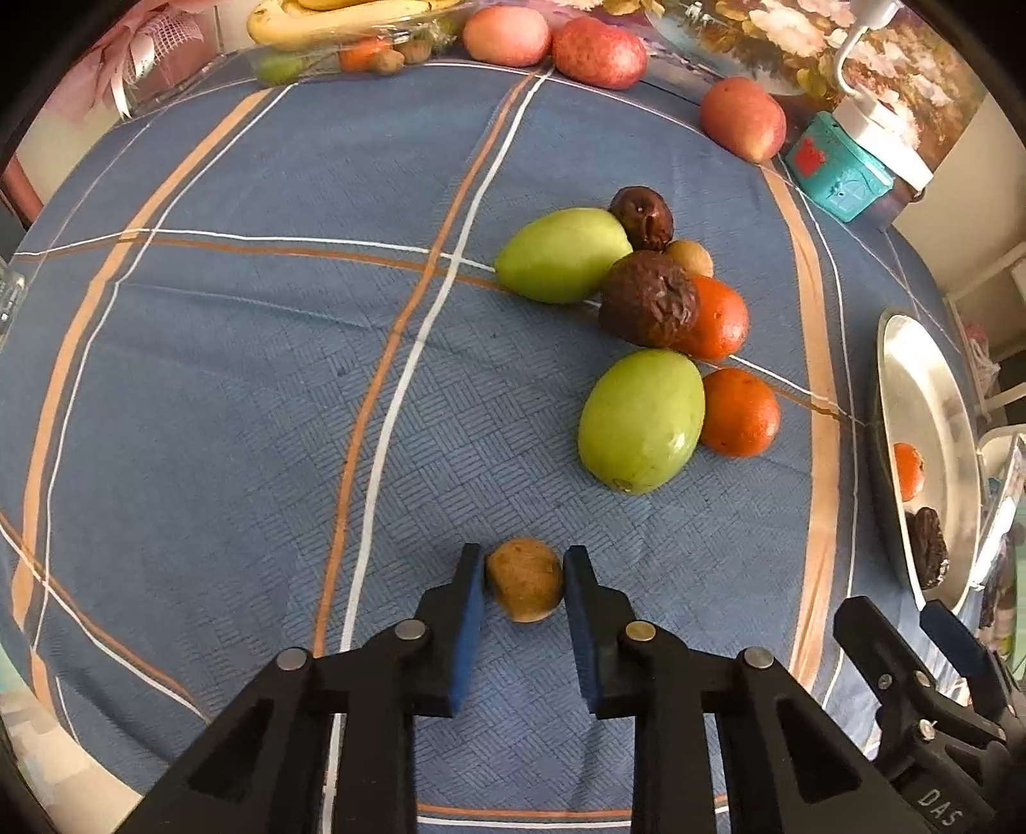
The real-world width of the small brown kiwi-like fruit near column 525, row 571 is close to 2.2cm.
Of the small tan fruit near column 692, row 256 and the small brown kiwi-like fruit near column 525, row 571, the shallower in depth is the small brown kiwi-like fruit.
